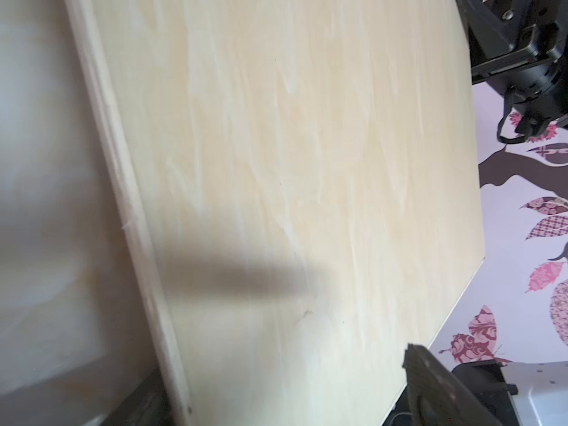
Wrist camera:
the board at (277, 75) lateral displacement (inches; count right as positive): -0.2
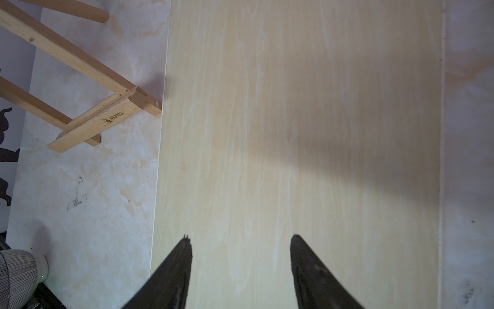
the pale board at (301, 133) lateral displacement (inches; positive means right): +2.4
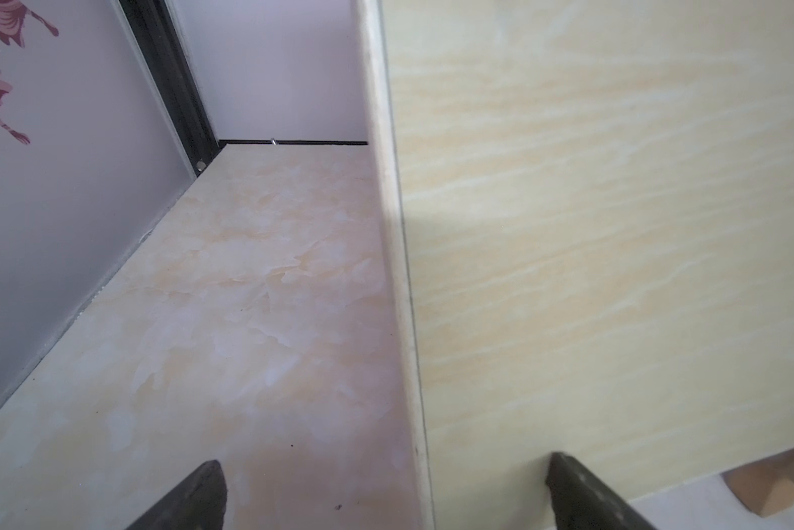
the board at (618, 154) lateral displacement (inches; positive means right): +1.8
